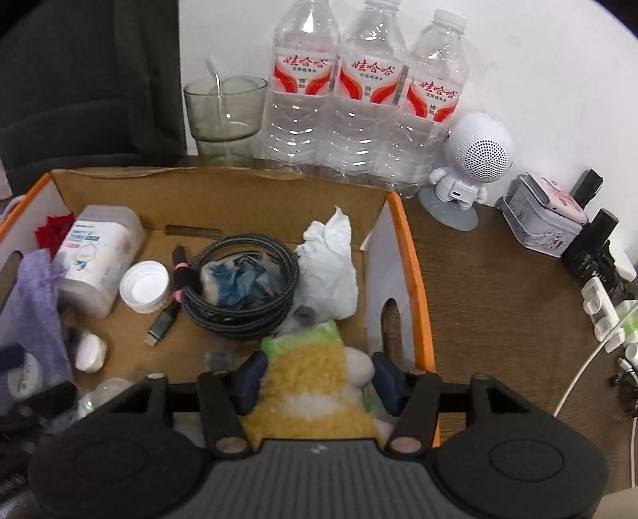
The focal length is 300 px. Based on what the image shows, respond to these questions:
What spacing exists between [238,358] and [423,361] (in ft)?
0.386

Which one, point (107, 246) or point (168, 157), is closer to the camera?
point (107, 246)

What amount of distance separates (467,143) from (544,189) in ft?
0.463

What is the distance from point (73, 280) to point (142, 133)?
0.504ft

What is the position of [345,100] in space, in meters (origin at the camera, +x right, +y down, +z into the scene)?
(0.022, -0.174, 0.236)

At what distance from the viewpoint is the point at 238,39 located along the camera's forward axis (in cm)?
22.1

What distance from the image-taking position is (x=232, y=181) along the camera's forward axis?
0.670 feet

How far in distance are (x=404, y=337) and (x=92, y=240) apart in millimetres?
228

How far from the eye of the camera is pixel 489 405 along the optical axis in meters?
0.068

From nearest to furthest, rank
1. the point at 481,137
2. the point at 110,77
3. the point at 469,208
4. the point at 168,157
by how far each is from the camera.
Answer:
the point at 110,77, the point at 481,137, the point at 168,157, the point at 469,208

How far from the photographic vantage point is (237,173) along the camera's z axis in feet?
0.656

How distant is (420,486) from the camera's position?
0.043 meters

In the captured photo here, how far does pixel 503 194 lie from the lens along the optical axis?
0.354m

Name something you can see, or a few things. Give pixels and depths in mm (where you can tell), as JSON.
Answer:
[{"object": "orange-rimmed cardboard box", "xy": [415, 279], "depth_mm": 159}, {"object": "white robot speaker", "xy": [471, 159], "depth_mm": 255}, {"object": "power strip", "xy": [610, 315]}, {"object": "yellow plush toy", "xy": [307, 379]}, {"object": "coiled black cable", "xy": [239, 315]}, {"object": "tin", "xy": [542, 223], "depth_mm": 291}]

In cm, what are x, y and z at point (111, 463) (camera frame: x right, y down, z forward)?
(-4.2, 3.5, 4.1)

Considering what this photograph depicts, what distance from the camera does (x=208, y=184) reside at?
0.673 ft

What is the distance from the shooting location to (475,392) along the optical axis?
0.077 meters

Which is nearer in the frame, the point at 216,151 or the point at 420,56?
the point at 420,56
